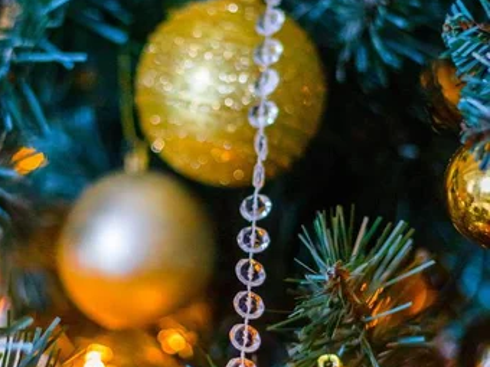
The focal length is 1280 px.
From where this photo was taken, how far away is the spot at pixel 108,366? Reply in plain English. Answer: Roughly 58 centimetres from the viewpoint.
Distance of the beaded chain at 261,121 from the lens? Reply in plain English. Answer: It's about 47 centimetres away.
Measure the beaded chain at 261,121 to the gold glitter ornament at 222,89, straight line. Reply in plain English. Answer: Roughly 4 centimetres in a straight line.
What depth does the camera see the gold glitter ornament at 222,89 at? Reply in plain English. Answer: I'd estimate 51 centimetres.
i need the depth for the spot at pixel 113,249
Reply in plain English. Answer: It's roughly 53 centimetres from the lens.
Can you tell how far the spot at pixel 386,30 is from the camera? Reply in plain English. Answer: I'd say 52 centimetres.
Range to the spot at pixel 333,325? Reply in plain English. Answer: Somewhere near 46 centimetres.
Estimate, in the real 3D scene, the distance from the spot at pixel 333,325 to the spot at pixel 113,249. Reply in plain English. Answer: About 11 centimetres.
